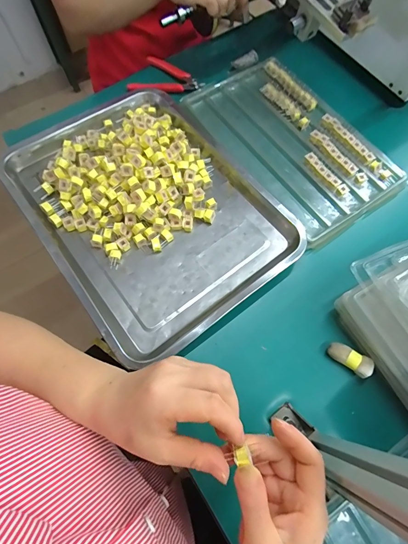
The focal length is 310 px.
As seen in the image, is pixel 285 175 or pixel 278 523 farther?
pixel 285 175

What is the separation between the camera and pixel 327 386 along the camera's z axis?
1.193 ft

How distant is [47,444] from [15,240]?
1199 millimetres

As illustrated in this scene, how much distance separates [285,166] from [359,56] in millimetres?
237

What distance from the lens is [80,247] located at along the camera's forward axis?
0.420 meters

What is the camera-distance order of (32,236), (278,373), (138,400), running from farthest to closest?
1. (32,236)
2. (278,373)
3. (138,400)

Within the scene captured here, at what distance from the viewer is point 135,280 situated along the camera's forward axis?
0.400m

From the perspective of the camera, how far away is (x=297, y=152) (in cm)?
49.4

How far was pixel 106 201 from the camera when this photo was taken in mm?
415

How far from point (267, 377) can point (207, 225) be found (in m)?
0.218

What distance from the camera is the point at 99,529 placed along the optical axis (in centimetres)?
26.5

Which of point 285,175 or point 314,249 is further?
point 285,175

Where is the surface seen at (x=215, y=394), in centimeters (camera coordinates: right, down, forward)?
(0.8, 8.4, 21.1)

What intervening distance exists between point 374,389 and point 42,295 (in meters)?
1.181

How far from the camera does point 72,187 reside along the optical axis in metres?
0.422

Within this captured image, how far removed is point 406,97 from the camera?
50.0cm

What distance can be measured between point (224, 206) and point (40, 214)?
0.261 m

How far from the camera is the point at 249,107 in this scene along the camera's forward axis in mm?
527

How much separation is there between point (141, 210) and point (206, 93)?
0.274 meters

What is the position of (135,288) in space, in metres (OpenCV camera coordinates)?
(-0.089, 0.021, 0.397)

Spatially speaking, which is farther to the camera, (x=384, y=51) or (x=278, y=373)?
(x=384, y=51)

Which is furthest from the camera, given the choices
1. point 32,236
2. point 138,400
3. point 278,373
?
point 32,236

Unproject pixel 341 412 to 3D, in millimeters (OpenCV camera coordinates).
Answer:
(157, 160, 351)
